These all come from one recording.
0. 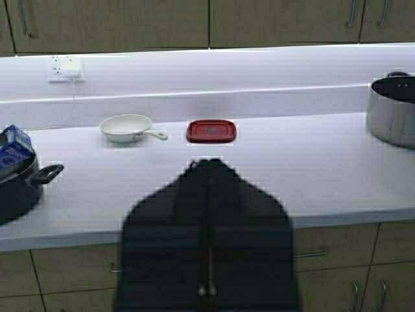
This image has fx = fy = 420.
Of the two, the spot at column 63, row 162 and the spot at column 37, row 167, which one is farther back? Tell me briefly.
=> The farther one is the spot at column 63, row 162.
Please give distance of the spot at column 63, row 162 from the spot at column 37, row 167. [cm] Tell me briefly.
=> Just about 19.9 centimetres.
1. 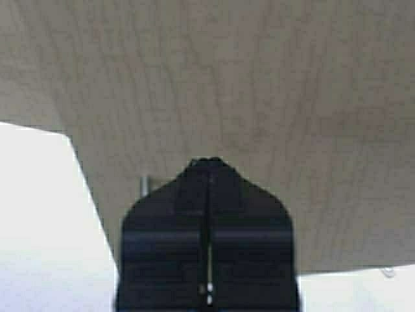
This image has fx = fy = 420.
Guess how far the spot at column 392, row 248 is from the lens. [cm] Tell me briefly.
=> Around 35.3 centimetres.
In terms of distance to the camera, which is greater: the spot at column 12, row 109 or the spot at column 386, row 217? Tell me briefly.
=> The spot at column 12, row 109.
